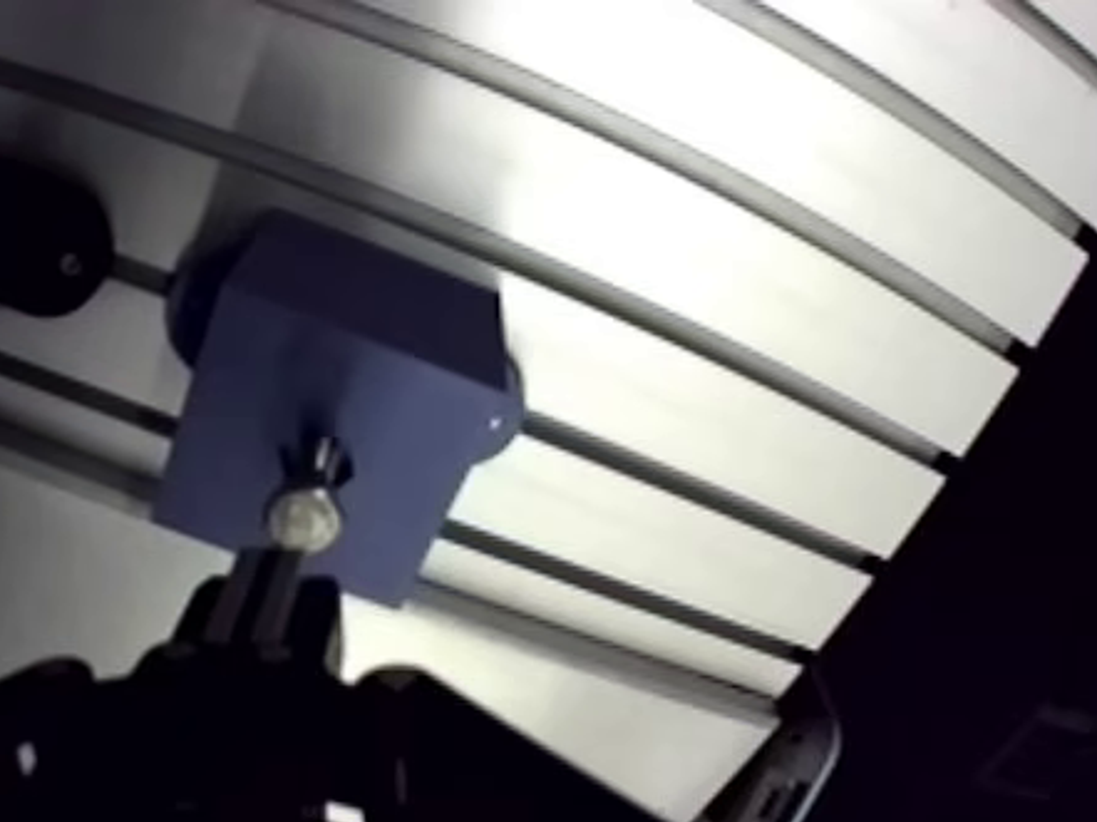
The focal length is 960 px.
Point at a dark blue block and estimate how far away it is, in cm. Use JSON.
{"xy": [353, 351], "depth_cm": 22.9}
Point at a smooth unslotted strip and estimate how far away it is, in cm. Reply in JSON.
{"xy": [944, 45], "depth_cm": 24.1}
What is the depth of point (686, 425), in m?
0.32
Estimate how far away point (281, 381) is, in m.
0.23
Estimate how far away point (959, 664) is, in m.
1.58
